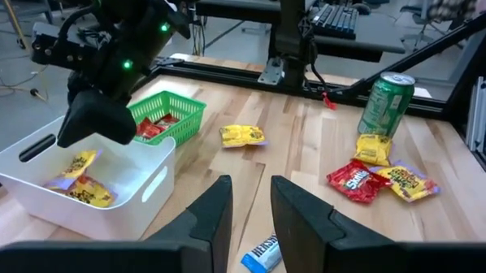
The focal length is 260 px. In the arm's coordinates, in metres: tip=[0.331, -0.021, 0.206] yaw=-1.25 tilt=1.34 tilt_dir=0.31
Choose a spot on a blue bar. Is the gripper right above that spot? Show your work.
Blue bar: pixel (262, 256)
Where the gripper would land: below the image
Gap right in the image ≈ 0.042 m
Gap up in the image ≈ 0.095 m
Image right, in the arm's axes = (cos(yaw), sin(yaw)) = (cos(-1.25), sin(-1.25)) = (0.315, -0.949)
Image up, in the arm's axes = (-sin(yaw), cos(yaw)) = (0.949, 0.315)
Move = gap right · image right + gap up · image up = 0.042 · (0.315, -0.949) + 0.095 · (0.949, 0.315) = (0.103, -0.010) m
New position = tip + move = (0.331, -0.021) + (0.103, -0.010) = (0.434, -0.031) m
Length of the move = √(0.103² + (-0.010)²) = 0.103 m
Lined up (within 0.02 m)? 0.103 ≥ 0.02, so no
